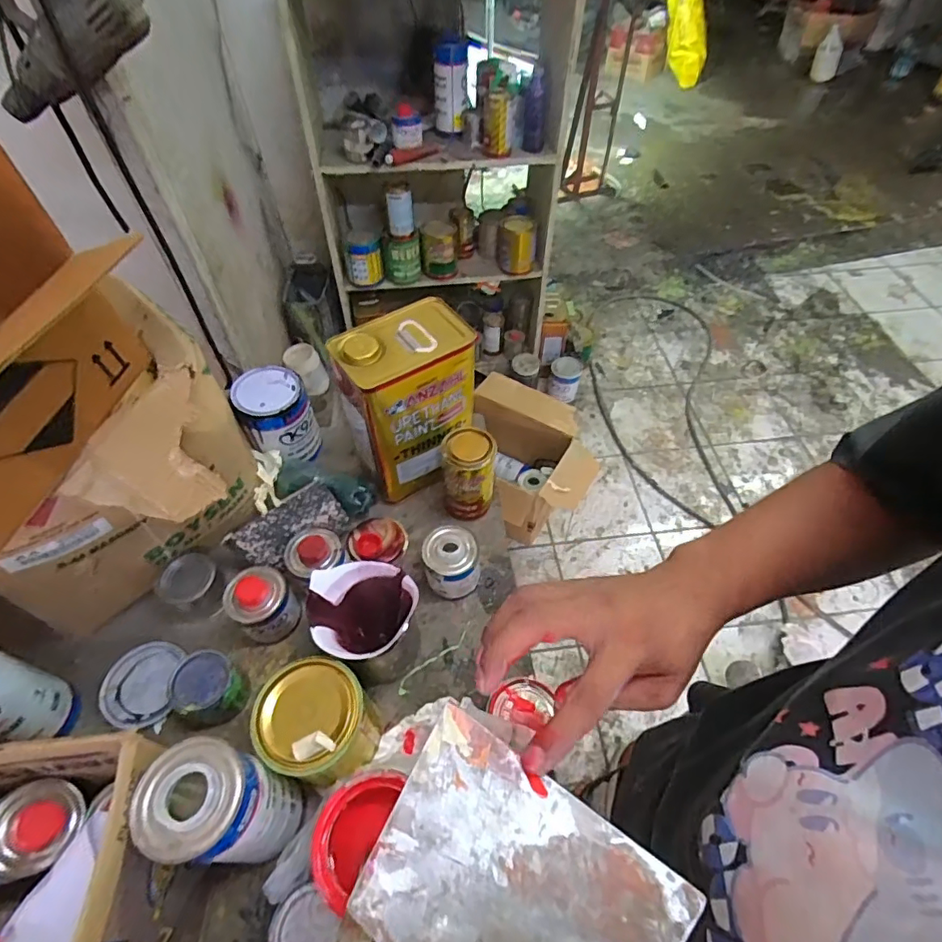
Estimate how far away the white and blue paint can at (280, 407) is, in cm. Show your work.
Endpoints: (268, 365), (306, 461)
Real size ≈ 15.9 cm
Size in pixels = √((306 - 268)² + (461 - 365)²) = 103 px
Focal length ≈ 530 px
Depth = focal length · real size / size in pixels = 530 · 15.9 / 103 = 81.8 cm
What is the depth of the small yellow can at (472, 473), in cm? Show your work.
Endpoints: (469, 426), (469, 520)
Real size ≈ 13.3 cm
Size in pixels = 520 - 426 = 94 px
Depth = focal length · real size / size in pixels = 530 · 13.3 / 94 = 75.0 cm
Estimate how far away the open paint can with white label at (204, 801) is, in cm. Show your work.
Endpoints: (130, 801), (303, 801)
Real size ≈ 15.3 cm
Size in pixels = 303 - 130 = 173 px
Depth = focal length · real size / size in pixels = 530 · 15.3 / 173 = 46.9 cm
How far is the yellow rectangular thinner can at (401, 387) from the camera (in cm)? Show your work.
Endpoints: (362, 324), (428, 484)
Real size ≈ 24.2 cm
Size in pixels = √((428 - 362)² + (484 - 324)²) = 173 px
Depth = focal length · real size / size in pixels = 530 · 24.2 / 173 = 74.1 cm
